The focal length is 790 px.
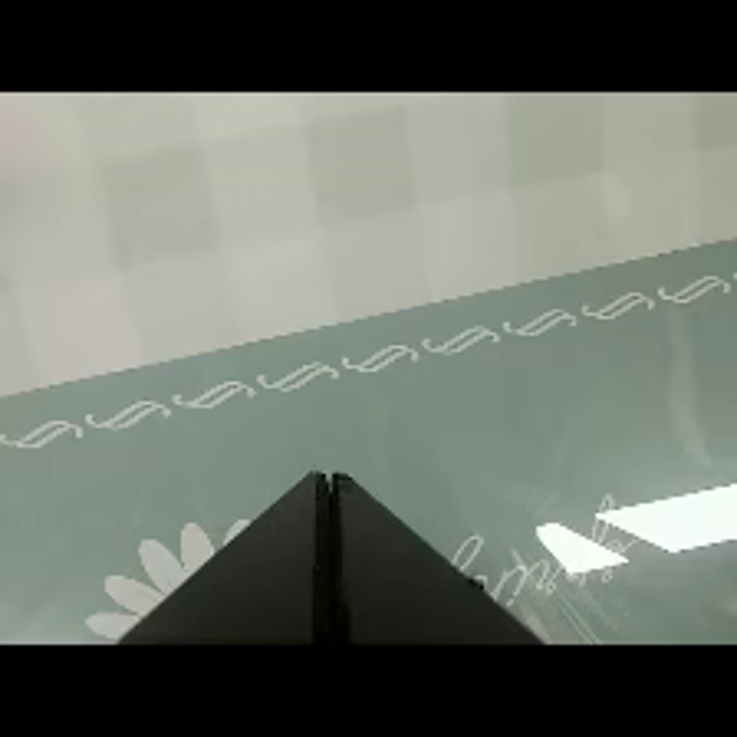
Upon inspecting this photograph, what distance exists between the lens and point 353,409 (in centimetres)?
32.9

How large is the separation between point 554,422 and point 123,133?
0.693 ft

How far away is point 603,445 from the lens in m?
0.35

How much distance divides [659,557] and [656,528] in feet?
0.05

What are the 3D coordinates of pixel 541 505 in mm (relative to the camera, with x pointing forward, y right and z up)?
(356, 89, -56)

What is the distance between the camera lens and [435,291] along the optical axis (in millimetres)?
320

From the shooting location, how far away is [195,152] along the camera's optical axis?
0.951 feet

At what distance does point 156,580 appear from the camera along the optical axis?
33.5cm

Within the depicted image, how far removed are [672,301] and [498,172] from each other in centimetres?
9.7

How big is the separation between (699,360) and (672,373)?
0.01 metres

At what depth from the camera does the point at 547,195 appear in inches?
12.42

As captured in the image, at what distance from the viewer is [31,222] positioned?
0.29m

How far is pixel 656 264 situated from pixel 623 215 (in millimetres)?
27

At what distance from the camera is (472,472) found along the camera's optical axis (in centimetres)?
34.5

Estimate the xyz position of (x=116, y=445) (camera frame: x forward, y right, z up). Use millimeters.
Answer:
(317, -91, -26)

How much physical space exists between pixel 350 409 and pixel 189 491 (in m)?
0.07

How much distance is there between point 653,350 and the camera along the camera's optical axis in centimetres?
34.3

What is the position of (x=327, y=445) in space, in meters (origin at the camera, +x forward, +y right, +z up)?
(0.331, -0.007, -0.027)
